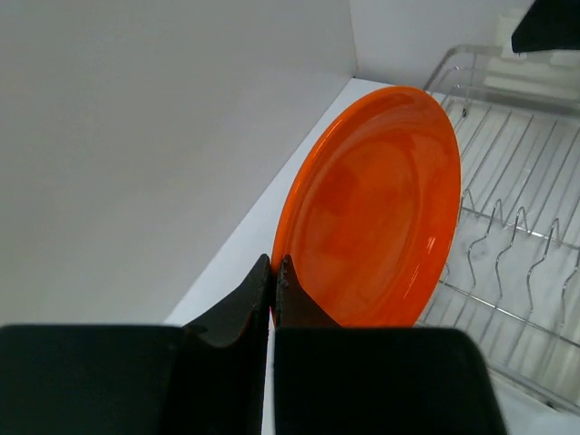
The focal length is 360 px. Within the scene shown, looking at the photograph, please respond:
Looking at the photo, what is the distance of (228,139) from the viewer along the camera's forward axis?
54.0cm

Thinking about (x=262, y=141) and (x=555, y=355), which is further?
(x=262, y=141)

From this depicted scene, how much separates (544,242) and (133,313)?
560 millimetres

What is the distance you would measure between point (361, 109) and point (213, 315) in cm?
10.2

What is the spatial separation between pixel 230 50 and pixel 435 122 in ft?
1.250

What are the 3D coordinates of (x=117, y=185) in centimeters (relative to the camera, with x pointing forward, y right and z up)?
(42.2, -20.5, 3.8)

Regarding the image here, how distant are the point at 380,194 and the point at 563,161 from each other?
1.466ft

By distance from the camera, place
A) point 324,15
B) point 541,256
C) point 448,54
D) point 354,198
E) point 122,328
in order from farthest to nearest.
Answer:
1. point 324,15
2. point 448,54
3. point 541,256
4. point 354,198
5. point 122,328

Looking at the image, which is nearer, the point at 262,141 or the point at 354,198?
the point at 354,198

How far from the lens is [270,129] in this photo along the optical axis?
2.007 feet

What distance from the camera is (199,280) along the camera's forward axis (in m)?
0.593

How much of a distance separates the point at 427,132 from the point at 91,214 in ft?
1.234

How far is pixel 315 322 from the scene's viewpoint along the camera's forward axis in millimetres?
80

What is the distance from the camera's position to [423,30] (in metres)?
0.618

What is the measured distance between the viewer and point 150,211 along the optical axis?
47.4cm

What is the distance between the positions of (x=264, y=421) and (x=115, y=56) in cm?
40.4

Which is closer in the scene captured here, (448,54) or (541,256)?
(541,256)

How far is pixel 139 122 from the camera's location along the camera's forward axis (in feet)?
1.371

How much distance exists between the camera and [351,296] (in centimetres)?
20.2

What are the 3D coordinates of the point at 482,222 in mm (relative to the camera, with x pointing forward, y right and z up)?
(481, 260, -6)

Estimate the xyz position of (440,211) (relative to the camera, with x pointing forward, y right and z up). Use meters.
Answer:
(0.223, 0.094, 0.004)

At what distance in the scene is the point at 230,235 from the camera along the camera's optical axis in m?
0.625

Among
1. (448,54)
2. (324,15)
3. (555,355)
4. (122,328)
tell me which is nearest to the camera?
(122,328)
